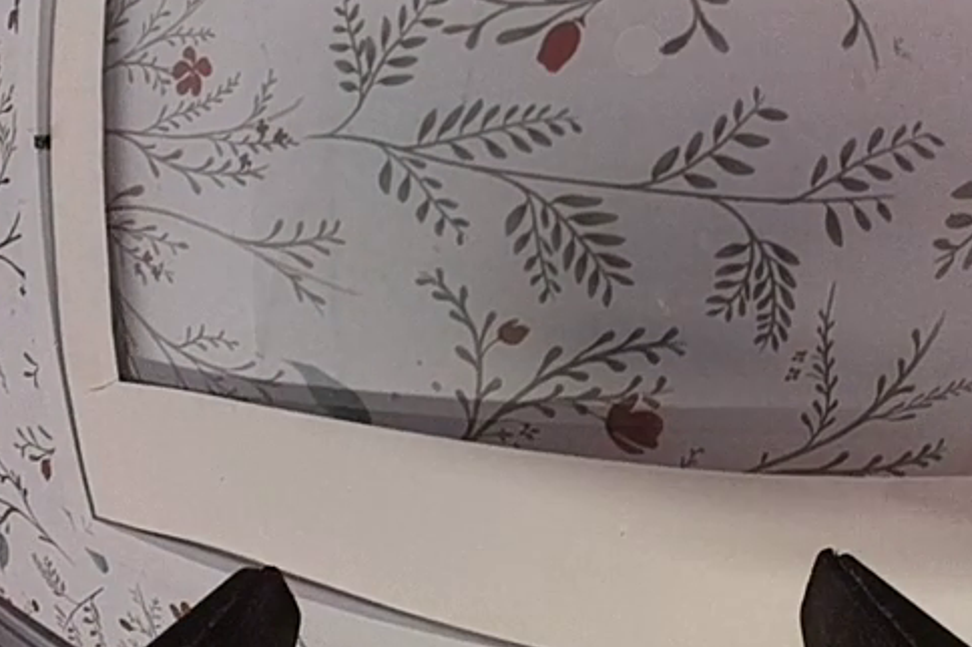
Please state the horizontal and vertical adjustment that aligns the gripper's axis with the pane at (663,121). In cm, please. Round it. -> 2 centimeters to the right and 6 centimeters up, then it's aligned.
How far forward, along the gripper's axis, is the pane at (663,121) from the tips of the jaws? In cm, please. Round it. -> The pane at (663,121): 7 centimeters.
